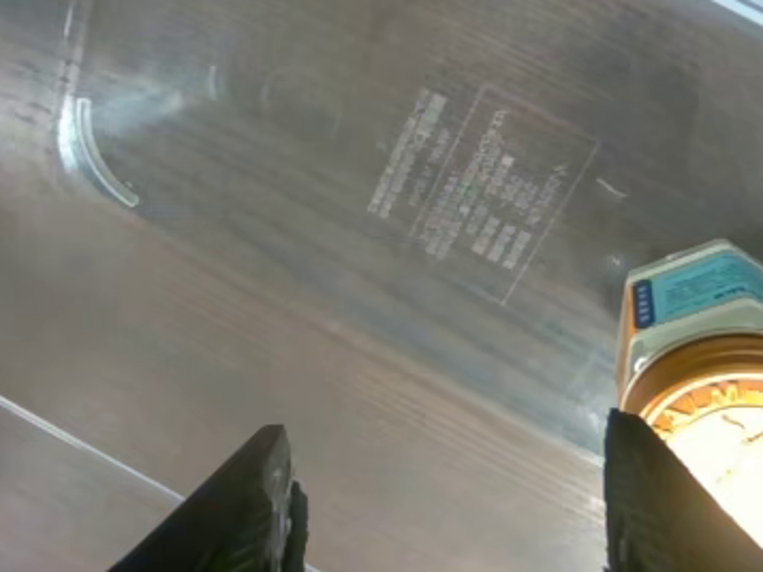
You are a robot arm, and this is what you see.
How much more forward travel do the fingers need to be level with the blue label at <721, 278>?
Answer:
Approximately 4.6 centimetres
how to center the jaws on the blue label at <721, 278>? left or right, up or down, how much
Answer:
5.9 centimetres right, 0.2 centimetres up
